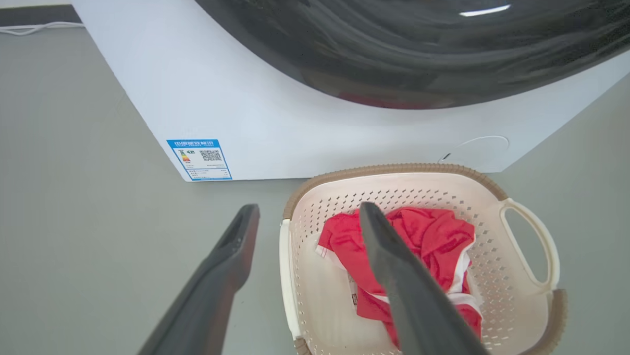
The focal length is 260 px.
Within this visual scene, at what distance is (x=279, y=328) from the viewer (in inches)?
14.50

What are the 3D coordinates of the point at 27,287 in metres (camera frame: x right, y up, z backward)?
(-0.447, -0.172, -0.370)

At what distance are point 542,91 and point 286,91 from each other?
32.0 centimetres

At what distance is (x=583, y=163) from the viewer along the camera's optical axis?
1.893 ft

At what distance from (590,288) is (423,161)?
0.375 meters

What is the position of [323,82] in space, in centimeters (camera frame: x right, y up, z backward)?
(0.8, 9.5, -25.4)

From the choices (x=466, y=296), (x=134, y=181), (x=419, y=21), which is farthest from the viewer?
(x=134, y=181)

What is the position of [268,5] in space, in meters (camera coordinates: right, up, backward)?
(-0.037, 0.134, -0.194)

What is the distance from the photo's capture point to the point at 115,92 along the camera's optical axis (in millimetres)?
570

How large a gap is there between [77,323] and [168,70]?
0.387 m

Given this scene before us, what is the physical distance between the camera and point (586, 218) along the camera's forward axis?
504 mm

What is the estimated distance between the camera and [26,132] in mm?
505

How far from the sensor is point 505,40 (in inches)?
8.84

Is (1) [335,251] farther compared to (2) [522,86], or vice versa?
(1) [335,251]

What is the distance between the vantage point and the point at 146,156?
19.48 inches

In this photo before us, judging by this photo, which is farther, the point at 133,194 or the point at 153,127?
the point at 133,194

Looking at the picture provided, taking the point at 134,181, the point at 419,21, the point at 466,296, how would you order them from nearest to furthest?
the point at 419,21
the point at 466,296
the point at 134,181

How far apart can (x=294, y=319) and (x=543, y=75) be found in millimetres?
346

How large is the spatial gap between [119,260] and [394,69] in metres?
0.484

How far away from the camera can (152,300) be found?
1.229 ft

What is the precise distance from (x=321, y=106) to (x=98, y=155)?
0.474 metres

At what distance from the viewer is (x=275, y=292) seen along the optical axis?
390 millimetres

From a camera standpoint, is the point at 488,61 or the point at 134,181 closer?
the point at 488,61
